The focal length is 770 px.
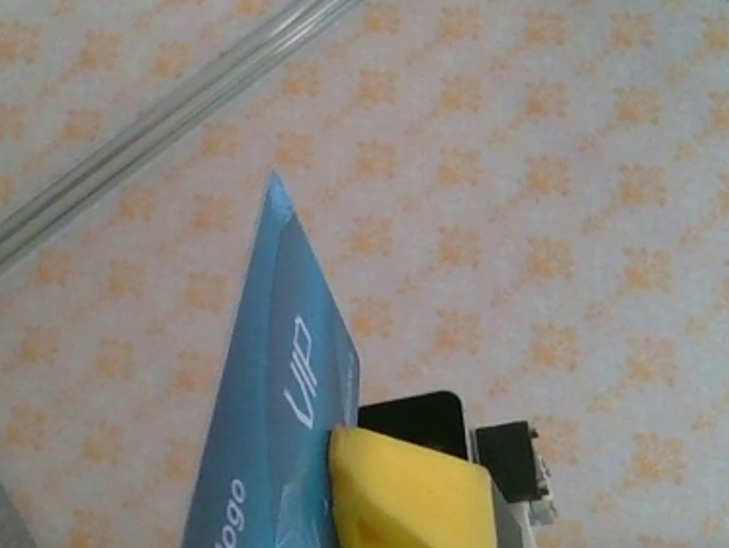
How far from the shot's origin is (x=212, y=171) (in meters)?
0.895

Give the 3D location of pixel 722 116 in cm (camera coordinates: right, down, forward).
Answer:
(37.6, -16.5, 86.4)

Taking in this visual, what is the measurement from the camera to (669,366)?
30.57 inches

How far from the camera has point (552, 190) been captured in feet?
2.797

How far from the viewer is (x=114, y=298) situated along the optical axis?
0.848 meters

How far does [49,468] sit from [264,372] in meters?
0.768

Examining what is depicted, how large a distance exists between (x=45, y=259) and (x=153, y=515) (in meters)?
0.330

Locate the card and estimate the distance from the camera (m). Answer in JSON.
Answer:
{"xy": [264, 472], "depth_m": 0.106}

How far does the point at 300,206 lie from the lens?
0.870 meters

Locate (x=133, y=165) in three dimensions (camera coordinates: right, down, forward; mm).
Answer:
(-273, -128, 893)

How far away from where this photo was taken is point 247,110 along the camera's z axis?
3.014 feet

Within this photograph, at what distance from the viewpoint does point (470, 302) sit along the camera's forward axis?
32.11 inches

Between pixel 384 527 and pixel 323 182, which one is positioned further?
pixel 323 182

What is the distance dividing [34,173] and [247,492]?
83.7 cm

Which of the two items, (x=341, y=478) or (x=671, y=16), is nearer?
(x=341, y=478)

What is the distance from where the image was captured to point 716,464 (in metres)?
0.741

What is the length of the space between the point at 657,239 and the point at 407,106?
0.306 m

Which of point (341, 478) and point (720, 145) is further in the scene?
point (720, 145)
